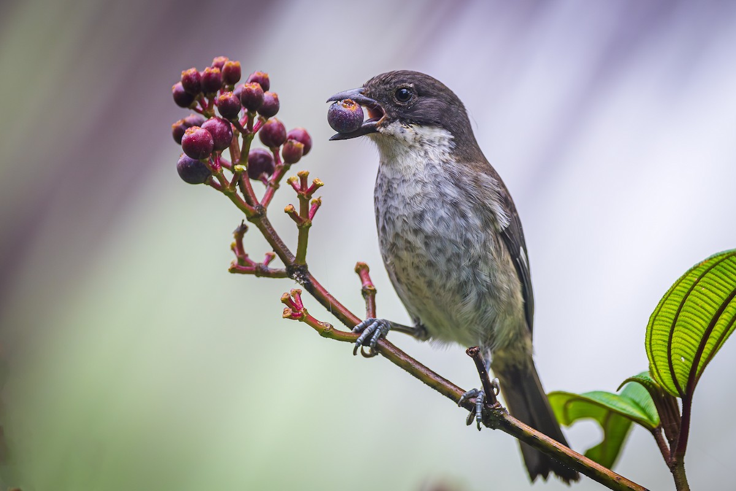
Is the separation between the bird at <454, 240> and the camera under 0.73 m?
yes
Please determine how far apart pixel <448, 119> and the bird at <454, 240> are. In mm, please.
57 mm
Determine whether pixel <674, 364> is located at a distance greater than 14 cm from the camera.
yes
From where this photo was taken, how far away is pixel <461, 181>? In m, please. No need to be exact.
0.38 m
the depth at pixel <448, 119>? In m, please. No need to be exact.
0.39 m
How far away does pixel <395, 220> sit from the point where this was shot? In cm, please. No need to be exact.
38 cm
